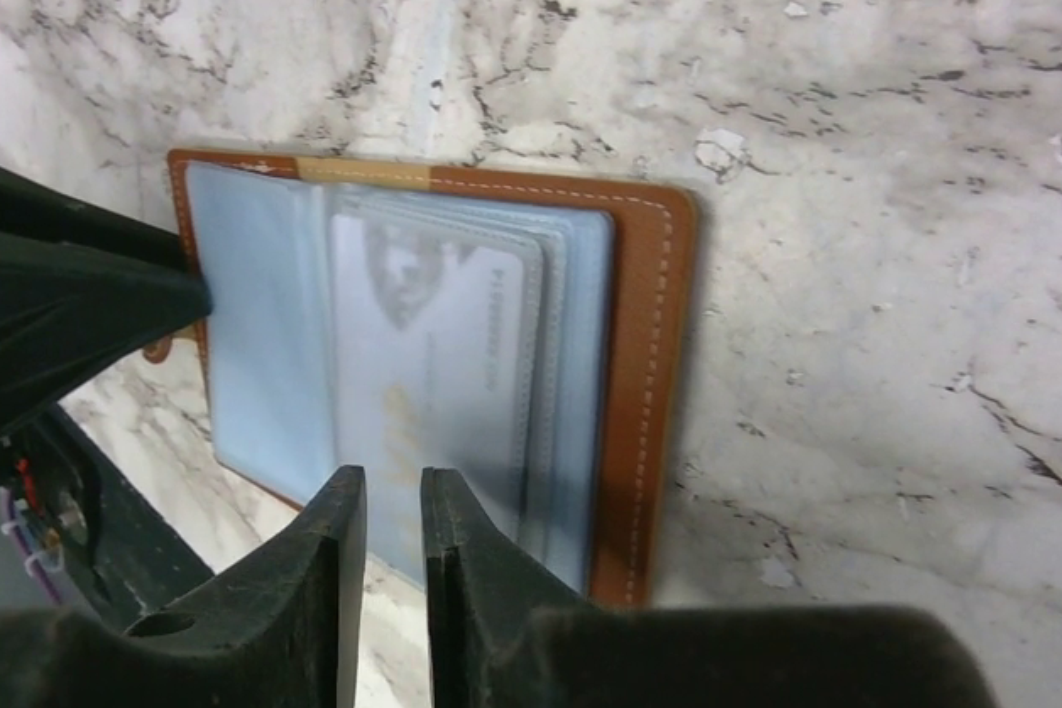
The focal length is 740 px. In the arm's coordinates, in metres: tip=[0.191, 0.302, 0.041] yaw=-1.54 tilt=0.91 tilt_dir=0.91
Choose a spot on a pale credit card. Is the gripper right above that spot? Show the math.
Pale credit card: pixel (437, 326)
Going straight down, the gripper lands at: (461, 450)
Gap right in the image ≈ -0.007 m
Gap up in the image ≈ 0.026 m
Image right, in the arm's axes = (cos(yaw), sin(yaw)) = (cos(-1.54), sin(-1.54)) = (0.031, -1.000)
Image up, in the arm's axes = (-sin(yaw), cos(yaw)) = (1.000, 0.031)
Move = gap right × image right + gap up × image up = -0.007 × (0.031, -1.000) + 0.026 × (1.000, 0.031) = (0.026, 0.008) m
Target = tip + move = (0.191, 0.302) + (0.026, 0.008) = (0.217, 0.310) m
Distance to move = √(0.026² + 0.008²) = 0.027 m
Lined up (within 0.02 m)? 0.027 ≥ 0.02, so no
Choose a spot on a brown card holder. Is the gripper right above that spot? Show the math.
Brown card holder: pixel (650, 208)
Going straight down, the gripper lands at: (461, 450)
Gap right in the image ≈ 0.037 m
Gap up in the image ≈ 0.054 m
Image right, in the arm's axes = (cos(yaw), sin(yaw)) = (cos(-1.54), sin(-1.54)) = (0.031, -1.000)
Image up, in the arm's axes = (-sin(yaw), cos(yaw)) = (1.000, 0.031)
Move = gap right × image right + gap up × image up = 0.037 × (0.031, -1.000) + 0.054 × (1.000, 0.031) = (0.055, -0.035) m
Target = tip + move = (0.191, 0.302) + (0.055, -0.035) = (0.246, 0.267) m
Distance to move = √(0.055² + (-0.035)²) = 0.065 m
Lined up (within 0.02 m)? 0.065 ≥ 0.02, so no
